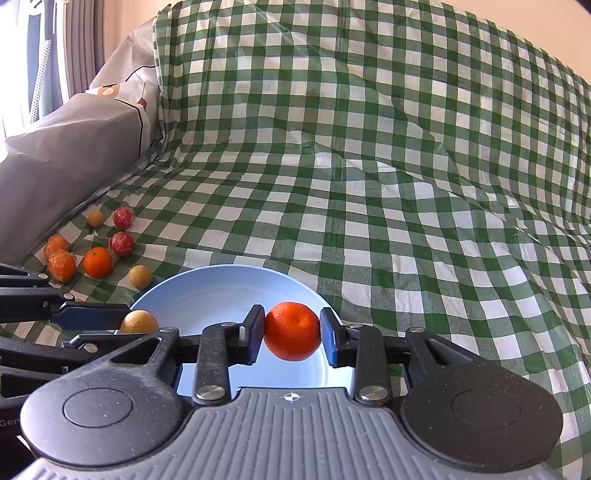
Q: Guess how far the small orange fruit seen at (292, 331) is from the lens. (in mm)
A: 119 mm
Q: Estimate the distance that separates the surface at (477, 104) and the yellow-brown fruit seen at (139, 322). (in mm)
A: 687 mm
